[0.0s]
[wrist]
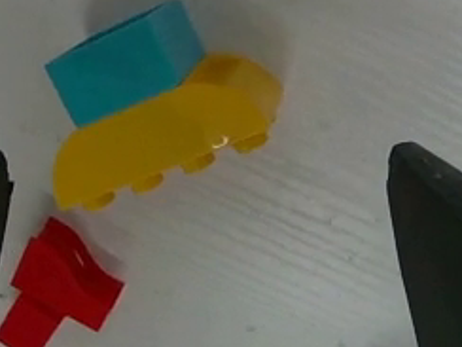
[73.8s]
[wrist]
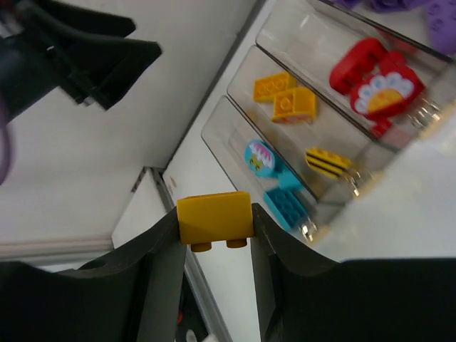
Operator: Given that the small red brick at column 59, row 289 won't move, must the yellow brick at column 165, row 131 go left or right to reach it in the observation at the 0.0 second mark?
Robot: Left.
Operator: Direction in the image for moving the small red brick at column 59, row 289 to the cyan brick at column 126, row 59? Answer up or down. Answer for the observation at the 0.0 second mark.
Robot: Up.
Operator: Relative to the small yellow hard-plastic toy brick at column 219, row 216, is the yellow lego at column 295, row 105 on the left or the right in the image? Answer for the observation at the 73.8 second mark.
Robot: Right.
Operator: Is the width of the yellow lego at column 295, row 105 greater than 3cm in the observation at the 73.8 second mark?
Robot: Yes.
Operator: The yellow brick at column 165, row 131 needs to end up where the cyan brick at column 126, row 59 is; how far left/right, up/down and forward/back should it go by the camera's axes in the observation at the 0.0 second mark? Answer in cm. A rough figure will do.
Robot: Left by 1cm, up by 2cm, back by 0cm.
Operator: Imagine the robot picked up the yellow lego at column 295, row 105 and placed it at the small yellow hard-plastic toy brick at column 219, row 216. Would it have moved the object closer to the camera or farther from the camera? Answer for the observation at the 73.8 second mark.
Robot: Closer.
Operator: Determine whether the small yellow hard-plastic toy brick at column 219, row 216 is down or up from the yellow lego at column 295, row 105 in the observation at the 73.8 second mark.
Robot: Down.
